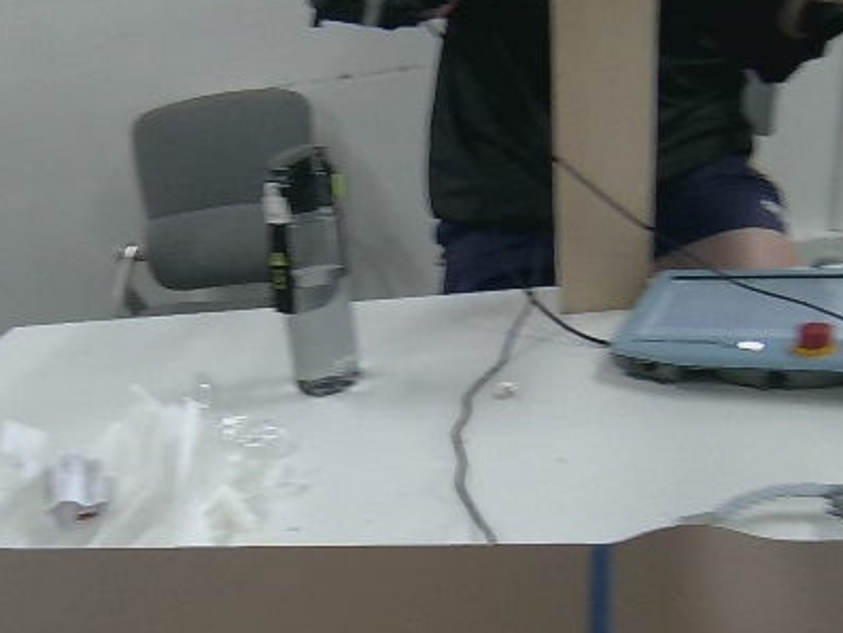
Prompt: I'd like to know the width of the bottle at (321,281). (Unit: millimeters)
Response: approximately 73 mm

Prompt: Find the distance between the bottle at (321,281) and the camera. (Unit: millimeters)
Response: approximately 965 mm

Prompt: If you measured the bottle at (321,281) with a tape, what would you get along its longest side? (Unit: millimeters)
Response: approximately 243 mm

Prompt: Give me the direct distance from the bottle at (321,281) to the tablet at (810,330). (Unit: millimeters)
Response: approximately 441 mm

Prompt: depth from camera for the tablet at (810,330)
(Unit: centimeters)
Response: approximately 84.6 cm

